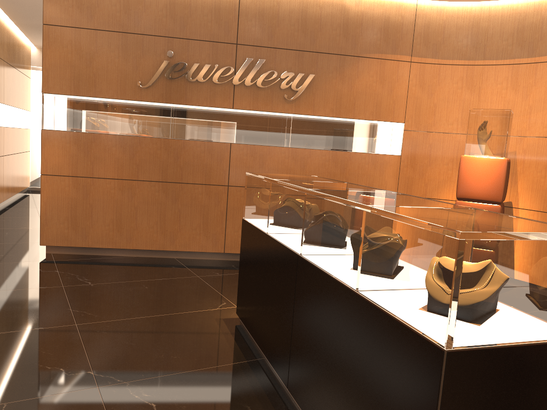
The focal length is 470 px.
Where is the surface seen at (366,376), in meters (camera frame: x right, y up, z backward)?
(0.37, -0.69, -1.90)

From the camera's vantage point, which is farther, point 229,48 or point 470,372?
point 229,48

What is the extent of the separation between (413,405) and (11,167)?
31.1 ft

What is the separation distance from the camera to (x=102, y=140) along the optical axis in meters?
5.47

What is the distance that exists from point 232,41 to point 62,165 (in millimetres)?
2424

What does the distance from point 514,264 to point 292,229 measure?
1.40m

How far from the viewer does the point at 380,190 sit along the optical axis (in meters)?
2.87

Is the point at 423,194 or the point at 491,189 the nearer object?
the point at 491,189

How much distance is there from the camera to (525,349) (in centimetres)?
157

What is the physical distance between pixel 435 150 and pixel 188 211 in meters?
3.17

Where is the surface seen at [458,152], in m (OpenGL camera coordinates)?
(2.30, 0.65, -5.89)

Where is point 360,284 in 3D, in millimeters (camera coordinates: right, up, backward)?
(366, -332, -1984)

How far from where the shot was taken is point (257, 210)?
3437 millimetres

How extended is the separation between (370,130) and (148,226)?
2957 millimetres

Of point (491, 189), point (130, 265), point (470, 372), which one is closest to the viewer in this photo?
point (470, 372)

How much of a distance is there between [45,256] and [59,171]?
991 millimetres

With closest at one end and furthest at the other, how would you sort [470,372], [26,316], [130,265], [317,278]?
[470,372]
[317,278]
[26,316]
[130,265]

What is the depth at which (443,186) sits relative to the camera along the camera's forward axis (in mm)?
5983

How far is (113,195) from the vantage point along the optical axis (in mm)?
5565

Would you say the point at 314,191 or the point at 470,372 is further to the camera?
the point at 314,191

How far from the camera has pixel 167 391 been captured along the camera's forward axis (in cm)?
273

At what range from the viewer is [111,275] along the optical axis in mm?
4911

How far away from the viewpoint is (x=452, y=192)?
19.6 feet
